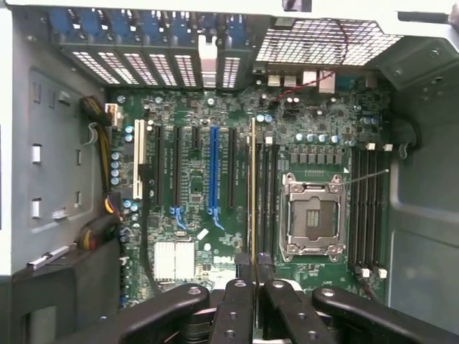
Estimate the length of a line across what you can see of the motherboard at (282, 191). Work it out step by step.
True span: about 30.9 cm
Edge pixels: (121, 196), (387, 188)
Apparent span = sqrt((387 - 121)^2 + (196 - 188)^2) = 266 px
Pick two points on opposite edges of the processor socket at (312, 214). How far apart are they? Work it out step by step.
True span: about 8.4 cm
Edge pixels: (312, 254), (313, 182)
Apparent span = sqrt((313 - 312)^2 + (254 - 182)^2) = 72 px
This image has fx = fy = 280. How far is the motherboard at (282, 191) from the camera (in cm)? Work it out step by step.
Depth = focal length * true span / apparent span = 280 * 30.9 / 266 = 32.5 cm
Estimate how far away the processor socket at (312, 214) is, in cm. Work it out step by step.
Depth = focal length * true span / apparent span = 280 * 8.4 / 72 = 32.7 cm
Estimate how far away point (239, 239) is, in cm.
32.5
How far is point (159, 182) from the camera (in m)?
0.312
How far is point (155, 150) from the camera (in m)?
0.313
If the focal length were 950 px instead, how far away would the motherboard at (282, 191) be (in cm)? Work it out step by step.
Depth = focal length * true span / apparent span = 950 * 30.9 / 266 = 110.4 cm
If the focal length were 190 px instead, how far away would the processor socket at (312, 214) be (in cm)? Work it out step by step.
Depth = focal length * true span / apparent span = 190 * 8.4 / 72 = 22.2 cm
